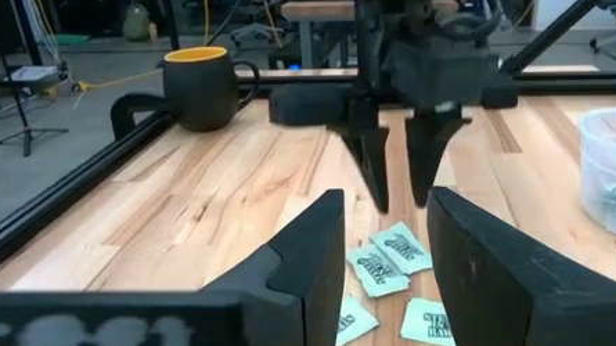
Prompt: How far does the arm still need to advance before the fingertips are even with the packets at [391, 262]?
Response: 208mm.

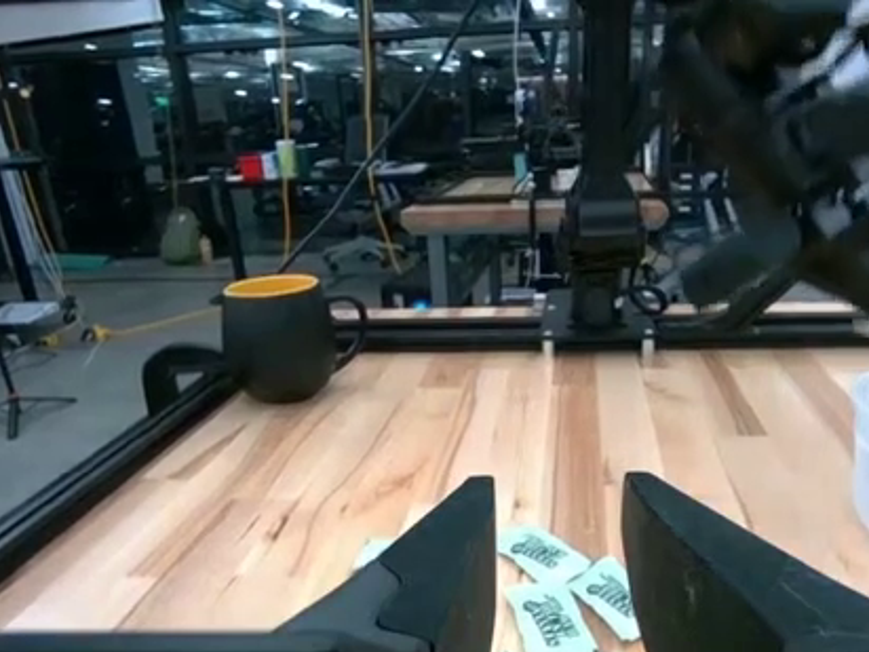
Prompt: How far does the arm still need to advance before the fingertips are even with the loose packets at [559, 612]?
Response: 197mm.

